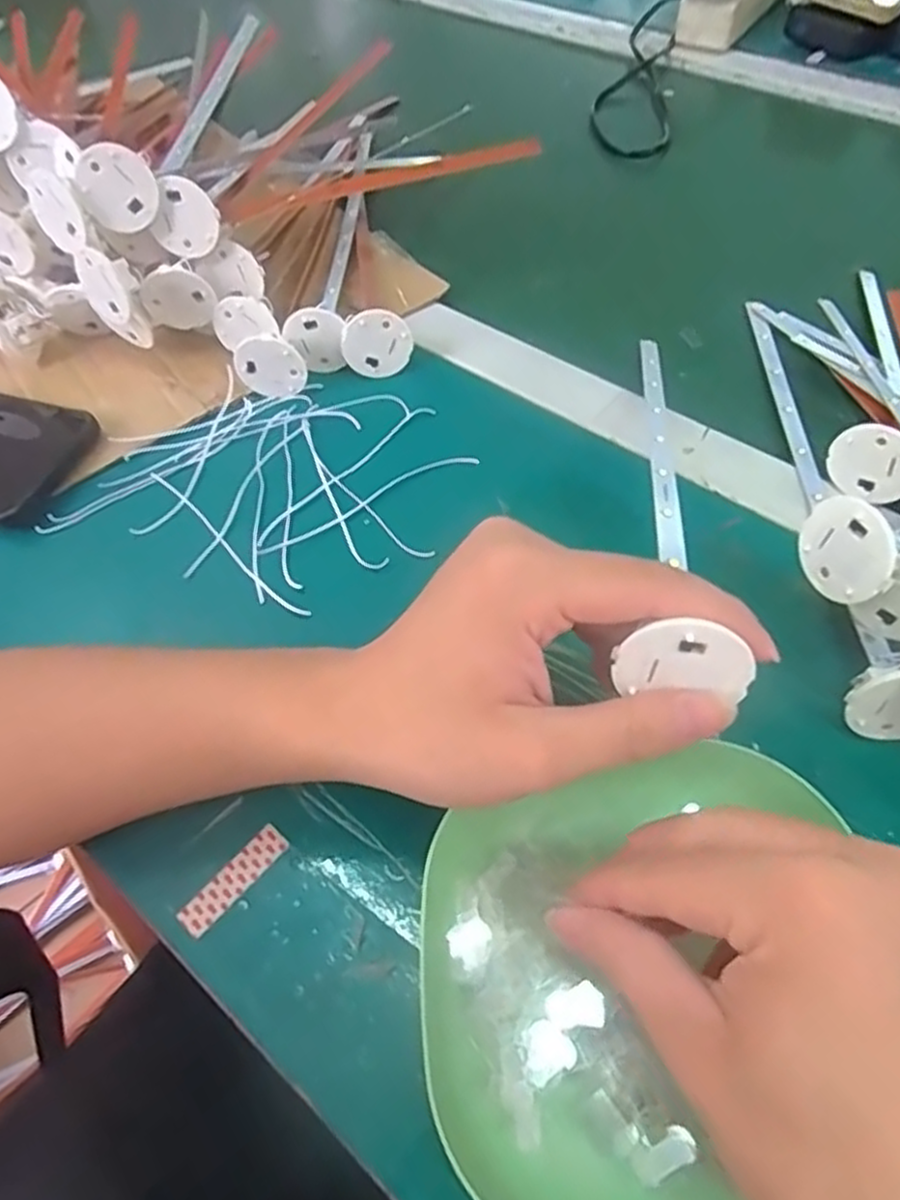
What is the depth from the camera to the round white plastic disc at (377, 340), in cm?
40.5
